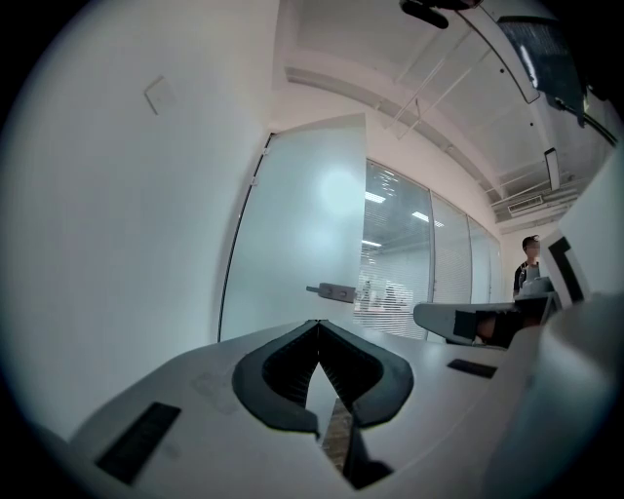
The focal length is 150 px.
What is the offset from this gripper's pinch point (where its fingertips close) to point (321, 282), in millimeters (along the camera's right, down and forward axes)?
(24, 110, 601)

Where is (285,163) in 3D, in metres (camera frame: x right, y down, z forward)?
(-0.225, -0.652, 1.012)

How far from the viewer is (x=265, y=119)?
103.3cm

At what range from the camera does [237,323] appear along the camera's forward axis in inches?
33.78

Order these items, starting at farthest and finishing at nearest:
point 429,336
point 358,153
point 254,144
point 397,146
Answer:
point 397,146, point 429,336, point 254,144, point 358,153

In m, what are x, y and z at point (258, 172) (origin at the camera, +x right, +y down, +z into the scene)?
(-0.466, -0.636, 1.104)

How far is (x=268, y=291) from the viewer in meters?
0.82

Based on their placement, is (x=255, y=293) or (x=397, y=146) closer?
(x=255, y=293)

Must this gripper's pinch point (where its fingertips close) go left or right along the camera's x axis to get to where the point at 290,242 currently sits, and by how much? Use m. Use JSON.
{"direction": "left", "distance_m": 0.150}

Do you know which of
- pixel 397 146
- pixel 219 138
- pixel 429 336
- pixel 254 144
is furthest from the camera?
pixel 397 146

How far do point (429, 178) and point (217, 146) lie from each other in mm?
2318

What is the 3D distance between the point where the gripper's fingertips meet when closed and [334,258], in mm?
606

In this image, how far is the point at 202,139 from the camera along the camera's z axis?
1.444 feet

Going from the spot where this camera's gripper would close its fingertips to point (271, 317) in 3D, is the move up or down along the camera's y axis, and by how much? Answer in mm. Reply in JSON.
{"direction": "down", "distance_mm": 336}

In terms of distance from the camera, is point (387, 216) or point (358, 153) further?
point (387, 216)

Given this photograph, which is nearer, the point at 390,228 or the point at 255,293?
the point at 255,293

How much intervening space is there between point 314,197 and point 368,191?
0.75 metres

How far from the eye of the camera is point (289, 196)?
913mm

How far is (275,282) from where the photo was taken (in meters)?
0.81

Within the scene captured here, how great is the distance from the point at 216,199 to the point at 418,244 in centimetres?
179.6

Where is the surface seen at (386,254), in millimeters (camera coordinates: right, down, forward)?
(655, 54, 1265)

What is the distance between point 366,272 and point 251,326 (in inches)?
37.70

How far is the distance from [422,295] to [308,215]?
1.43 meters

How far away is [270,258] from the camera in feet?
2.82

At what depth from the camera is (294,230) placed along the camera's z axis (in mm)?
837

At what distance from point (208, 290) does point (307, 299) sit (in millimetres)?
651

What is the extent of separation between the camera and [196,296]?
66.2cm
